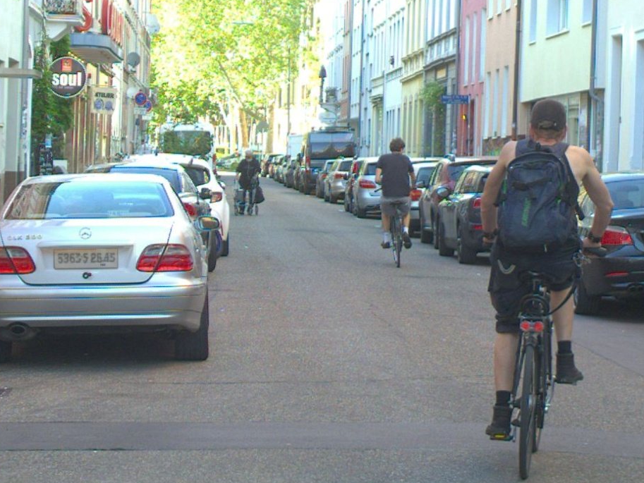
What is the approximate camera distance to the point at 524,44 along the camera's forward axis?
2476 inches

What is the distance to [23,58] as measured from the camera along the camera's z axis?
48456 mm

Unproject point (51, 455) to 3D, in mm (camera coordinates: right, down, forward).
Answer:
(-1381, 1081, 12314)

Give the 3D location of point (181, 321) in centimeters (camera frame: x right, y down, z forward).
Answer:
(-99, 56, 1699)

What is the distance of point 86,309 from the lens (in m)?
16.9

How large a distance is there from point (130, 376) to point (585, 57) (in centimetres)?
3654

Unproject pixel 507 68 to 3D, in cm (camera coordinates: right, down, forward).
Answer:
(510, -473, 6653)

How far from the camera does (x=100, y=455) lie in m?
12.3

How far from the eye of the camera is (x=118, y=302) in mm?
16867

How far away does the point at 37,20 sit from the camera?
50.4 meters

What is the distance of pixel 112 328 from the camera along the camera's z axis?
1661 cm

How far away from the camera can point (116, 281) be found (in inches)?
664

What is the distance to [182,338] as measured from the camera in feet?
58.1
